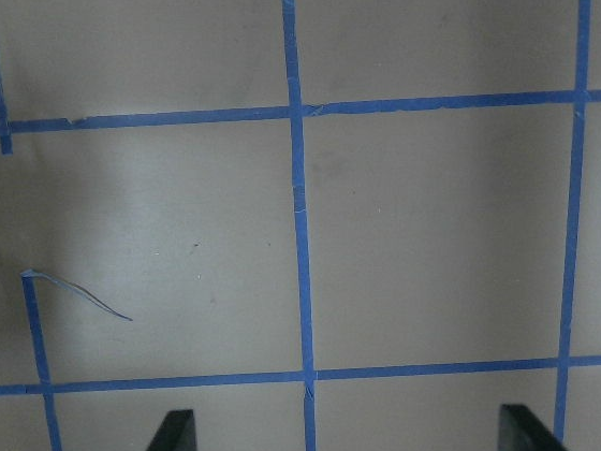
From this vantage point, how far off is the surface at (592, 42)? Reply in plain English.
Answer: 40.9 centimetres from the camera.
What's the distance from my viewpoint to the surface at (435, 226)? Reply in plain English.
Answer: I'd say 43.8 centimetres.
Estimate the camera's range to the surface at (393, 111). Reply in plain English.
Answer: Somewhere near 42.0 centimetres.
